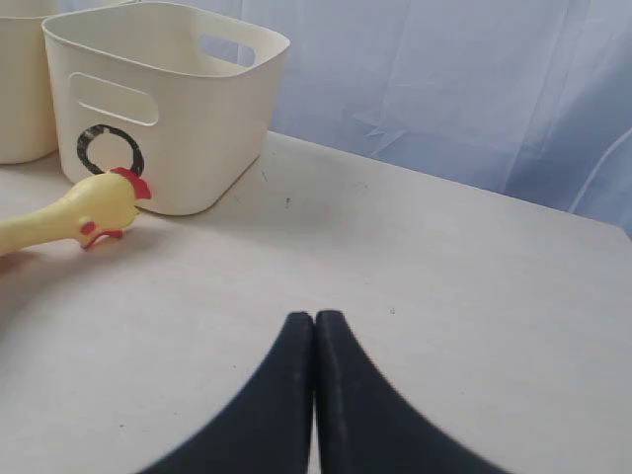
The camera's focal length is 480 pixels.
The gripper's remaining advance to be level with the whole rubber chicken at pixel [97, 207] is 25.8 centimetres.
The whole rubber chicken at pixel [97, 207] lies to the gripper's left.
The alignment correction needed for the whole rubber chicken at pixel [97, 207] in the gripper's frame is 16.5 centimetres left and 5.4 centimetres down.
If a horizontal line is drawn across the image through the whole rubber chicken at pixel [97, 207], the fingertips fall below it.
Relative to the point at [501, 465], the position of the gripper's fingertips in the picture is higher.
